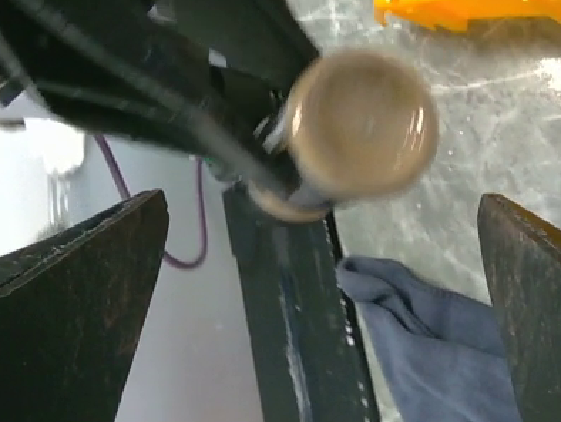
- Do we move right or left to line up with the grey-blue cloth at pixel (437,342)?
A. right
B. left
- A
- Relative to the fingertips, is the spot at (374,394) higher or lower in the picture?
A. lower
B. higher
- A
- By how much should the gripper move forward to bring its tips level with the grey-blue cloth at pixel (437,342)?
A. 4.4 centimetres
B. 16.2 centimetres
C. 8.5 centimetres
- A
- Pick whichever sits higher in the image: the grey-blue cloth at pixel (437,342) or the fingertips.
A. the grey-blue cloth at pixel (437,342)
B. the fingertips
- B
